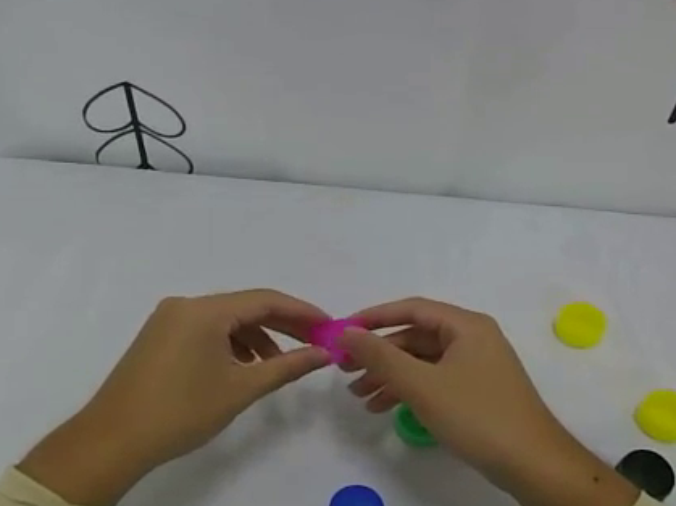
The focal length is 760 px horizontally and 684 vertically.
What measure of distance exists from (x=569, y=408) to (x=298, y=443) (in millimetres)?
174

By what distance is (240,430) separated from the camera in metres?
0.487

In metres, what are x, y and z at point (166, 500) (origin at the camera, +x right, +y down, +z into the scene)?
(-0.101, 0.161, 0.451)

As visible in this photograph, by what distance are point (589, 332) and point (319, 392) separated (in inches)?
7.49

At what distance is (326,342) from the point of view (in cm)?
43.6

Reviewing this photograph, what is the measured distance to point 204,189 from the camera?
65.3 centimetres

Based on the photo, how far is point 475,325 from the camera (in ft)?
1.332

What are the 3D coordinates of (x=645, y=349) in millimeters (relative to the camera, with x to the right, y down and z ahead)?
(204, 71, 510)

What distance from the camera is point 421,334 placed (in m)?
0.443

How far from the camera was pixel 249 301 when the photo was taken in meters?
0.400

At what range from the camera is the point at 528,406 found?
37.2 cm

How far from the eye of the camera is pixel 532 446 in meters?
0.360

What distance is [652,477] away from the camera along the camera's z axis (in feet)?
1.467

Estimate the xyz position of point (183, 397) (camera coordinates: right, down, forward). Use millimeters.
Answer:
(-77, 79, 376)
